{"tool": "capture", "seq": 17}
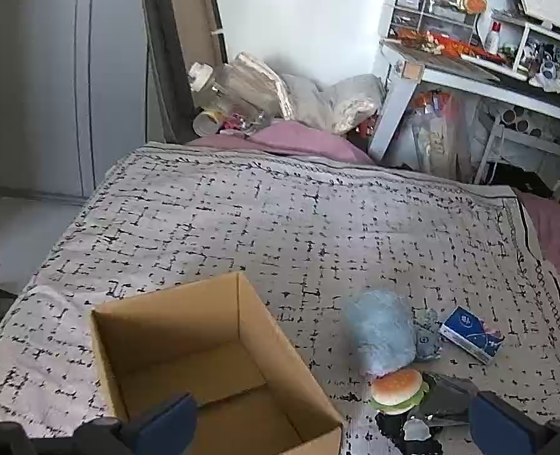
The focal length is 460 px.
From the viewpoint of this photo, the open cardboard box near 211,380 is 43.8 centimeters away.
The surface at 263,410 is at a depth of 41.3 centimeters.
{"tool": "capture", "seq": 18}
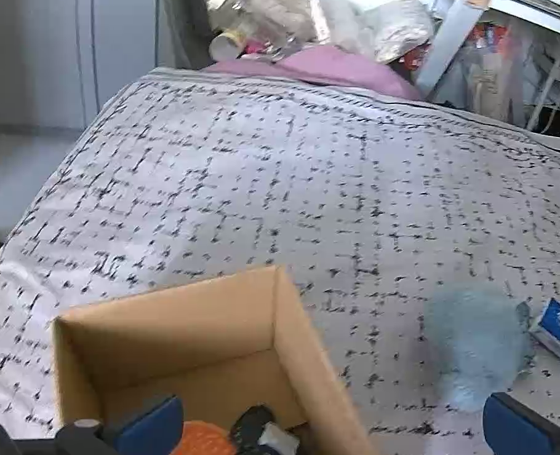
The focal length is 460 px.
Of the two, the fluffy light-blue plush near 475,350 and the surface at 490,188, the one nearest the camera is the fluffy light-blue plush near 475,350.
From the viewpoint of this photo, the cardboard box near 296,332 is 28.3 centimeters away.
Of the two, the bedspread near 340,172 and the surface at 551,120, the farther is the surface at 551,120.
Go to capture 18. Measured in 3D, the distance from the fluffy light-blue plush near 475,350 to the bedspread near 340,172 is 31.2 centimeters.
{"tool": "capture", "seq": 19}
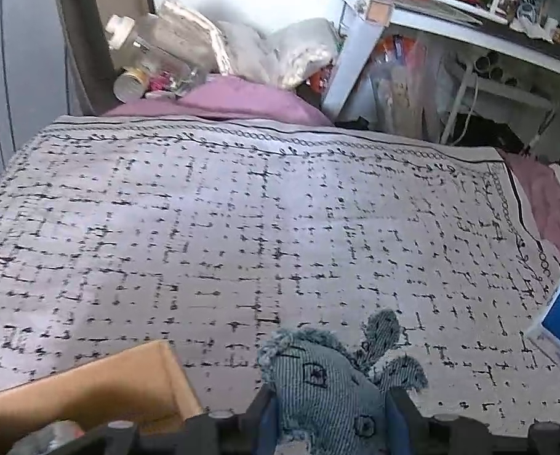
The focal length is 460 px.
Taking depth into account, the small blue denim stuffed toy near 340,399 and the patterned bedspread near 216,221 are 41.7 centimeters apart.
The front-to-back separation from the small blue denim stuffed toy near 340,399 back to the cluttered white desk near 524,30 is 66.0 centimeters.
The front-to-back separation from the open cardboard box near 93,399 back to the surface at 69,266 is 17.7 centimeters.
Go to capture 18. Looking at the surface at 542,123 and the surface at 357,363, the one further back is the surface at 542,123.
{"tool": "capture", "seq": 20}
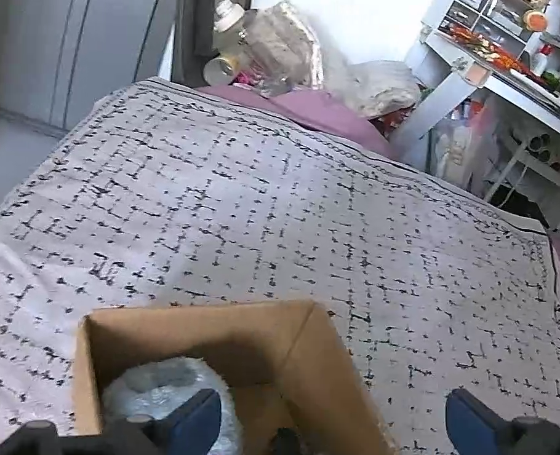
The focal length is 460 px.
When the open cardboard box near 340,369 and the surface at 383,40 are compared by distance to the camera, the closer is the open cardboard box near 340,369.
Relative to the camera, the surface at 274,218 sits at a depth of 53.0 centimeters.
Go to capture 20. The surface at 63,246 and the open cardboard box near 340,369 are 26.6 centimeters apart.
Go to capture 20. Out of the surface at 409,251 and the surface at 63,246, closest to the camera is the surface at 63,246.
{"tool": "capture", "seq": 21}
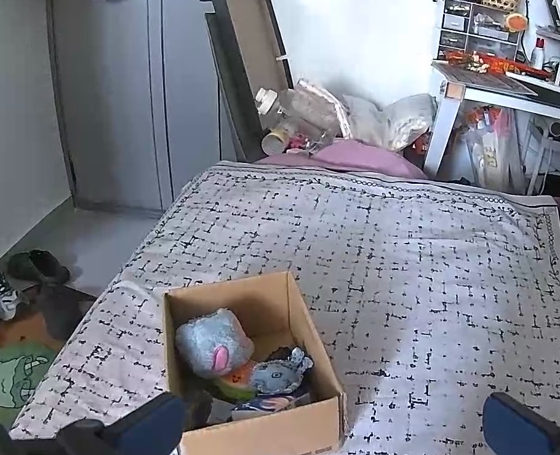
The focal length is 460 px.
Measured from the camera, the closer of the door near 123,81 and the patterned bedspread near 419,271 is the patterned bedspread.
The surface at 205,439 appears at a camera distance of 36.0 centimeters.
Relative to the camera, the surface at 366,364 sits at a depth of 52.5 centimeters.
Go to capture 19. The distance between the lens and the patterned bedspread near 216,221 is 53.3 centimeters.
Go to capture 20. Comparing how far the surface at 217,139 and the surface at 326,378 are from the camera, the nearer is the surface at 326,378.
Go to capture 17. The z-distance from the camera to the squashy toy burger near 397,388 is 40.3 centimeters.
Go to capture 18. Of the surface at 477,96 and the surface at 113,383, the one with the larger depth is the surface at 477,96.
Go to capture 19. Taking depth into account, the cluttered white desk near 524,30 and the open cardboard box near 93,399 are 96.8 centimeters apart.
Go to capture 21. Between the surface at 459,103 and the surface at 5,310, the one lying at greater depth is the surface at 5,310.
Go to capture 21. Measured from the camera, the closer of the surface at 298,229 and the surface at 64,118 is the surface at 298,229.
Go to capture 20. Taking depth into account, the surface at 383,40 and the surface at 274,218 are 80.7 centimeters apart.
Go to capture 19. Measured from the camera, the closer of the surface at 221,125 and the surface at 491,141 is the surface at 221,125.
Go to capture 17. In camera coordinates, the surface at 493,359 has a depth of 48.7 centimeters.
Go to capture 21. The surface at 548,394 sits 46.3 centimeters from the camera.
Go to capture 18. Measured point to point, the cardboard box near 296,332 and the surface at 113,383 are 14.2 centimeters apart.
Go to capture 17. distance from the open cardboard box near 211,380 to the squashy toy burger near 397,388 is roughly 18.5 centimeters
